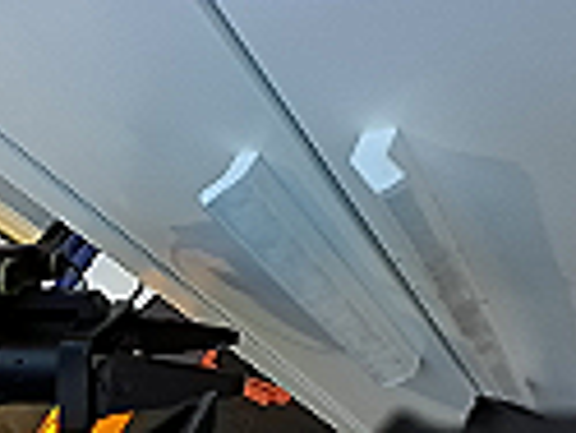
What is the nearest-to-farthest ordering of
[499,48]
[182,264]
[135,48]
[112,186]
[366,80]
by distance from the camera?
[499,48] < [366,80] < [135,48] < [112,186] < [182,264]

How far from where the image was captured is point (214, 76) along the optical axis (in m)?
0.155

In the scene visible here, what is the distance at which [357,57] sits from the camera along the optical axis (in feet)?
0.400

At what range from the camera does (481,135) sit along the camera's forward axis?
4.88 inches

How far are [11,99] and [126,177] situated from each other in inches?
3.49

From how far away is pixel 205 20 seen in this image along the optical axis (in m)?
0.136

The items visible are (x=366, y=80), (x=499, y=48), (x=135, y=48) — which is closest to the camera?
(x=499, y=48)

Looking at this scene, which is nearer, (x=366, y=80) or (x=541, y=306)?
(x=366, y=80)

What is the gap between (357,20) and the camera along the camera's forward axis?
0.113m

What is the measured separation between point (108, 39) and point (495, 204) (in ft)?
0.545

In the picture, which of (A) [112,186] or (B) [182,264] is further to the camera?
(B) [182,264]

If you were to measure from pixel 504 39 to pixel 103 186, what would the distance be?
11.12 inches

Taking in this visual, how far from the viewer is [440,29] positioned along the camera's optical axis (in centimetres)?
10.5

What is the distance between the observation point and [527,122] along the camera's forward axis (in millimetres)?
114

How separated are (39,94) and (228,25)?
0.527 ft

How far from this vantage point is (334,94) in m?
0.137

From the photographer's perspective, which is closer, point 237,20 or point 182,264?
point 237,20

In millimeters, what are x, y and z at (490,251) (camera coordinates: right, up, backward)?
(82, -14, -164)

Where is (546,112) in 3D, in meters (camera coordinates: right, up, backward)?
(0.069, 0.028, -0.110)

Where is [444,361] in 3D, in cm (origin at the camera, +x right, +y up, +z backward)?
(10.5, -9.8, -27.2)

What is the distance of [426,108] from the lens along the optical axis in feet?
0.410

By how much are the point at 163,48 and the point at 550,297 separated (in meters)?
0.188

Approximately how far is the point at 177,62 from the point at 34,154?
22.7 cm
